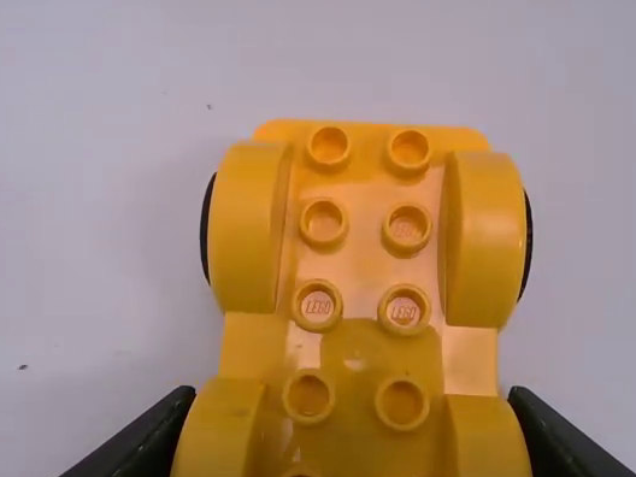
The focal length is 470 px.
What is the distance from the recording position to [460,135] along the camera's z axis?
9.5 centimetres

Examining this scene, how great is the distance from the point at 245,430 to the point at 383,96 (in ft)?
0.290

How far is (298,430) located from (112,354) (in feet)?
0.174

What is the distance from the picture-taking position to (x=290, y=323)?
85 millimetres

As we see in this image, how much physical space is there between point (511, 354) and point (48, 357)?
10.5 centimetres

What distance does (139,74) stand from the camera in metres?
0.130

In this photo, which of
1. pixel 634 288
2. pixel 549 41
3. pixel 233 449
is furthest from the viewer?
pixel 549 41

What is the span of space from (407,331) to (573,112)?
0.266 feet

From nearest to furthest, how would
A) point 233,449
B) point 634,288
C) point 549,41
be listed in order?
1. point 233,449
2. point 634,288
3. point 549,41

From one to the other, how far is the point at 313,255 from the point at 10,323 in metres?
0.077

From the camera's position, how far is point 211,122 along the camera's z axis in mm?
125

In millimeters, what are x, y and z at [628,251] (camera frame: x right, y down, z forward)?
(74, 3, 108)

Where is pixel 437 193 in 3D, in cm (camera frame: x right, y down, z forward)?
(2.3, -0.9, 9.0)

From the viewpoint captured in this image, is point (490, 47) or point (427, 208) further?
point (490, 47)

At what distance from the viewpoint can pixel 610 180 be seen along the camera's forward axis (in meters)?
0.113

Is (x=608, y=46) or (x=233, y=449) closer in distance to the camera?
(x=233, y=449)

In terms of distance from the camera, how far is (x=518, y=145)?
0.117 meters

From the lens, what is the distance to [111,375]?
4.24 inches

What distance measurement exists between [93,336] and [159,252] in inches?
0.95

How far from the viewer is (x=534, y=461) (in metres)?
0.062

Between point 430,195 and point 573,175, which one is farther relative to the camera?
point 573,175

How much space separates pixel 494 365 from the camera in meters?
0.083

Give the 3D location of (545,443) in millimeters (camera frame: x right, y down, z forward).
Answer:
(36, 32, 71)
